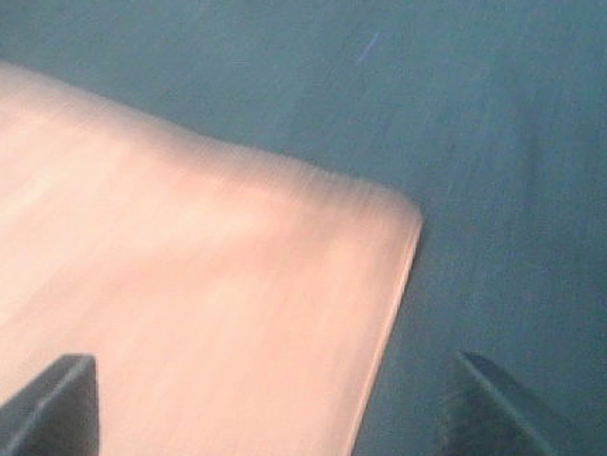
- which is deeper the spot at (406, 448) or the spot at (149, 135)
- The spot at (149, 135), it's more distant.
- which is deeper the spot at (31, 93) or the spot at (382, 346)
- The spot at (31, 93), it's more distant.
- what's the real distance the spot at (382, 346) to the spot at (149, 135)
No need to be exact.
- Around 6 inches, point to point.
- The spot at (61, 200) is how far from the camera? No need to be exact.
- Estimated at 14 inches.
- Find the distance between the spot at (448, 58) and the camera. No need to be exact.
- 15 inches or so.
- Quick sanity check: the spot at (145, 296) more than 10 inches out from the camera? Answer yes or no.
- Yes.
